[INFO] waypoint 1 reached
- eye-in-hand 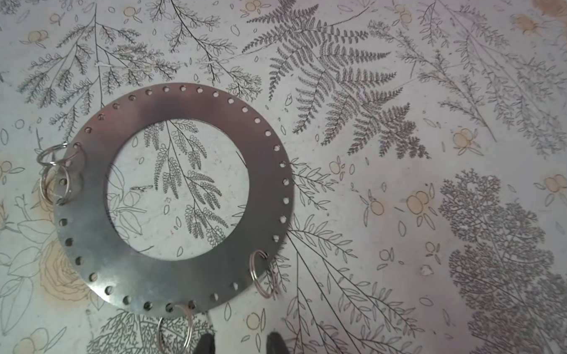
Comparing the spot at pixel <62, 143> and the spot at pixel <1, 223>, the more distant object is the spot at pixel <62, 143>.
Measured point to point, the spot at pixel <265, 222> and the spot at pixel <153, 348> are 85 millimeters apart.
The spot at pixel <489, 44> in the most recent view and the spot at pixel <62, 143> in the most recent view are 320 millimeters apart.
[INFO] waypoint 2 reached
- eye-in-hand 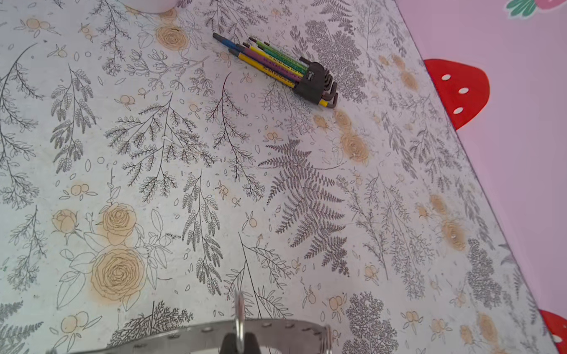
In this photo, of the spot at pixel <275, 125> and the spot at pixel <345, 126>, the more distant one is the spot at pixel <345, 126>.
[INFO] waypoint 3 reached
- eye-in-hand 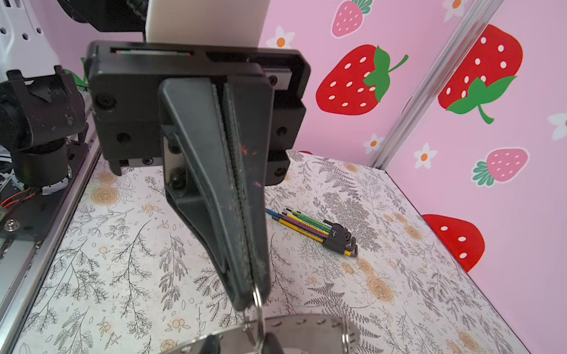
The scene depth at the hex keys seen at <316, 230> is 497 millimeters.
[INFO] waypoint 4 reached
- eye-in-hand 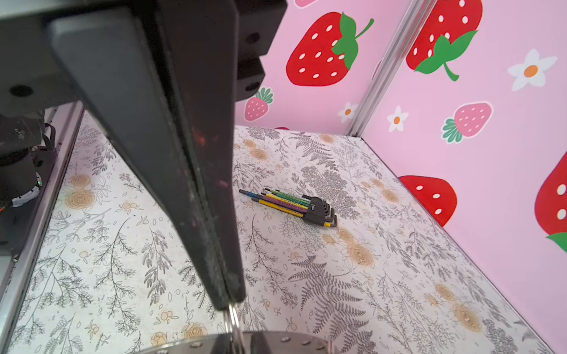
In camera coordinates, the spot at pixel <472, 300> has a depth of 504 millimeters.
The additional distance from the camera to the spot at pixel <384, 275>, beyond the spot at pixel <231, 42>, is 404 millimeters.
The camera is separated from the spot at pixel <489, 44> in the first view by 254 millimeters.
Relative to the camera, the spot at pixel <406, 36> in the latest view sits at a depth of 766 millimeters.
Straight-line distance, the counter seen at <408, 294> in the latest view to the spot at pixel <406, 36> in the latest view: 587 millimeters.
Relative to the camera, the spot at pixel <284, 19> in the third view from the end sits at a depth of 450 millimeters.
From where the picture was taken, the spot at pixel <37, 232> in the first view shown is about 137 millimeters away.
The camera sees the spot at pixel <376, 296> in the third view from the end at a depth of 312 millimeters.
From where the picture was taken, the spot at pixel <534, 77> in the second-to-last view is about 623 millimeters away.
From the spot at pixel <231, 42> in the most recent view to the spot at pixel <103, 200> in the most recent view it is 414 millimeters.
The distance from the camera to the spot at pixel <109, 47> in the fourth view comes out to 61 millimeters.
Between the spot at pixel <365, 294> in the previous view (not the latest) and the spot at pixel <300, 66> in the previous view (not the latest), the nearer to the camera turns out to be the spot at pixel <300, 66> in the previous view (not the latest).
